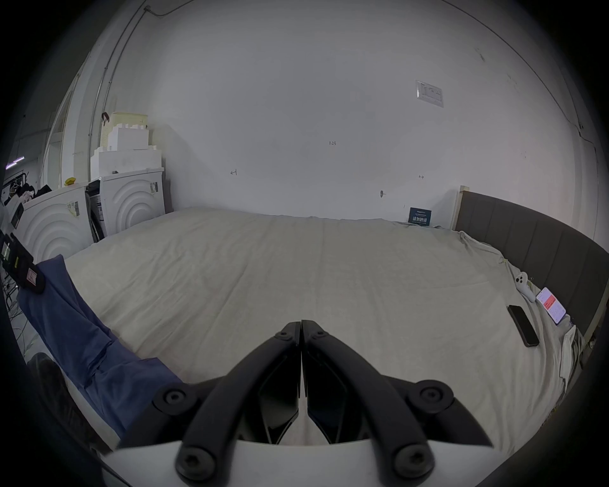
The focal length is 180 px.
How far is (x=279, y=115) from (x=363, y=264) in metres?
1.017

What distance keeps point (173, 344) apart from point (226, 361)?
0.334 feet

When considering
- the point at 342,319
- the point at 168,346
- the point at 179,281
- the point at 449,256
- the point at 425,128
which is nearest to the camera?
the point at 168,346

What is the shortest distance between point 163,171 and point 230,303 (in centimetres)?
133.6

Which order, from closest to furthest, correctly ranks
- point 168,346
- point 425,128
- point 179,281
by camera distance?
point 168,346, point 179,281, point 425,128

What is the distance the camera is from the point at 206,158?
1071 mm

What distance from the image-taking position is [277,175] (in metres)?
1.081

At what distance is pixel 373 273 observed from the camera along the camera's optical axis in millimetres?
465

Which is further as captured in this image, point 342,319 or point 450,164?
point 450,164

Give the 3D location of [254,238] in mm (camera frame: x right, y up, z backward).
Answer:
(-187, 22, -656)

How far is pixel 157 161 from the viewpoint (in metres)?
0.982

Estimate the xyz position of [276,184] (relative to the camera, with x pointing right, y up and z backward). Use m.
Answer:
(-0.182, 0.382, -1.100)

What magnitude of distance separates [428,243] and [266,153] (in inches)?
40.78

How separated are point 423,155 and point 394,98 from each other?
424mm

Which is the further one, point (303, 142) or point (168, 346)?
point (303, 142)

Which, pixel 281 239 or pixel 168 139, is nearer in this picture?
pixel 281 239

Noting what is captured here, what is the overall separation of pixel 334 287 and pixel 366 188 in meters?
0.849

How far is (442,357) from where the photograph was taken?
0.211 m

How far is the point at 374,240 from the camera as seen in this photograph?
70.2cm

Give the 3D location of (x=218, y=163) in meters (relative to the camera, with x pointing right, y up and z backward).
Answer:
(-0.599, 0.560, -1.078)

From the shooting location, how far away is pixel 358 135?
37.02 inches

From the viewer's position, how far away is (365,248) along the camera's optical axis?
24.65 inches

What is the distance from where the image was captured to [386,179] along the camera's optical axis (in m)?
1.018
